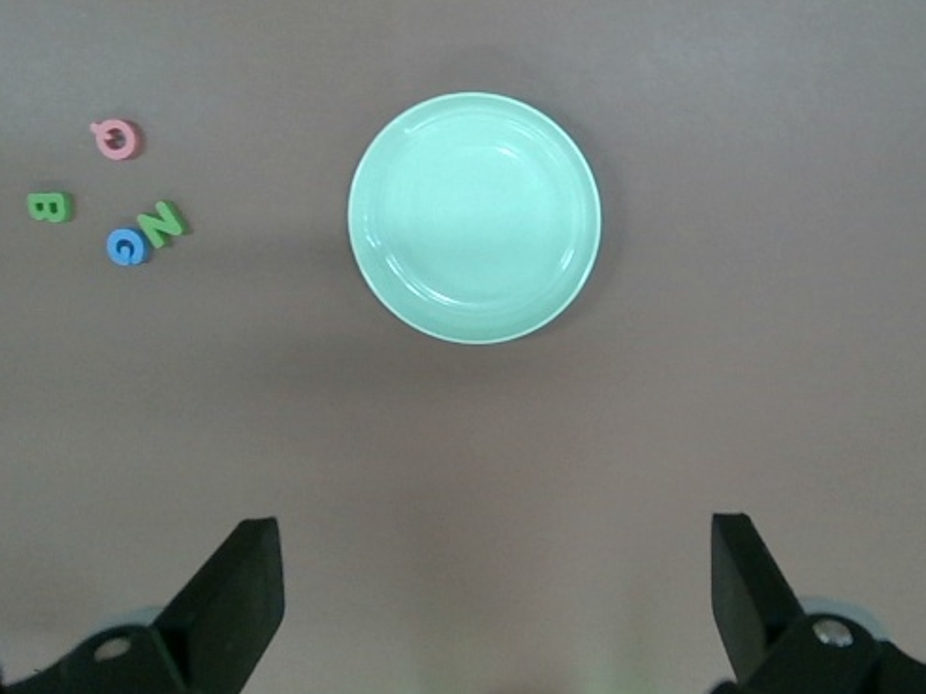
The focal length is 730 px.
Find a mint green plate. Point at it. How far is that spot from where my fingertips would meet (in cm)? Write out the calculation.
Where the fingertips would meet: pixel (496, 527), depth ~ 16.4 cm
Mint green plate: pixel (475, 217), depth ~ 59.2 cm
Forward = object depth - fingertip depth = 59.2 - 16.4 = 42.8 cm
Right of the fingertips ~ -4.5 cm
Down from the fingertips ~ -9.7 cm
Total distance = sqrt(forward**2 + right**2 + down**2) = sqrt(42.8**2 + (-4.5)**2 + (-9.7)**2) = 44.1 cm
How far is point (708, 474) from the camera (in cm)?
62.4
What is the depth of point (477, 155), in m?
0.583
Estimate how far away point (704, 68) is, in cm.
56.6
